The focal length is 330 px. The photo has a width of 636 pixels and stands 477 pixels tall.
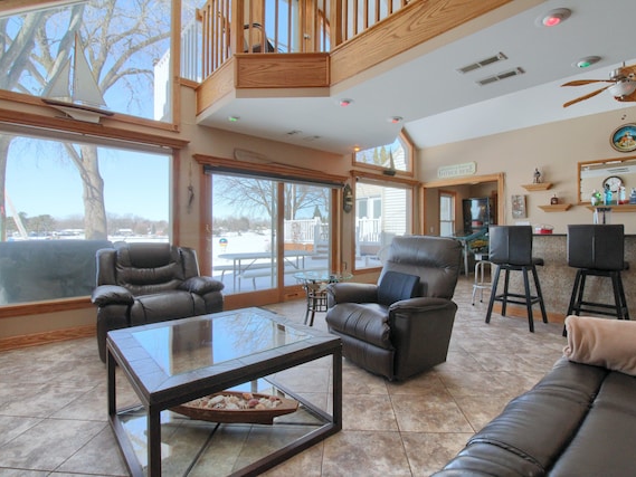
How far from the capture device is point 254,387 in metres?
2.15

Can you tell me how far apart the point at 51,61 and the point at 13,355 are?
2809mm

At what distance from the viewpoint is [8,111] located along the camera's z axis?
3.00 metres

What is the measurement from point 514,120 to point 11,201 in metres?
6.94

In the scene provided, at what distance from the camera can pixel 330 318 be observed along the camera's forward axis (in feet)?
8.80

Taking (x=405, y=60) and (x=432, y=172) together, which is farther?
(x=432, y=172)

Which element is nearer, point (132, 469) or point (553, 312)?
point (132, 469)

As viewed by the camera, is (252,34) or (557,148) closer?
(252,34)

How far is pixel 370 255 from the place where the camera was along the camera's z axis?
630 cm

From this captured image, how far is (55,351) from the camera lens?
3.01m

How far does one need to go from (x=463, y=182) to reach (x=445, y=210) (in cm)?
153

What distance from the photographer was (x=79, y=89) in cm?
330

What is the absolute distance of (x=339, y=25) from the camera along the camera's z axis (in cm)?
321

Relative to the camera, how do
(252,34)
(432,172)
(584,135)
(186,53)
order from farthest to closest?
(432,172) → (584,135) → (186,53) → (252,34)

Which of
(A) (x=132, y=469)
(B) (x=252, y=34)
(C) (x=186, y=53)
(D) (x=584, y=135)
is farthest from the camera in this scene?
(D) (x=584, y=135)

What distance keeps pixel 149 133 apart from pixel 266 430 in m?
3.35

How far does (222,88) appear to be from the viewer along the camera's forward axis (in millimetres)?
3496

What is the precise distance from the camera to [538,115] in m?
5.39

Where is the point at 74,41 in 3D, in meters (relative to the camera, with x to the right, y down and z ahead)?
(-2.44, -1.97, 3.37)

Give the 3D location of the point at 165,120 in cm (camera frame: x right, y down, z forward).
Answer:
(-179, -140, 395)

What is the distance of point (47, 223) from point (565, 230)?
6891 millimetres

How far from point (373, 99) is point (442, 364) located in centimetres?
253

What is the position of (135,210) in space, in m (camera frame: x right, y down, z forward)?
(-2.10, -0.32, 3.87)
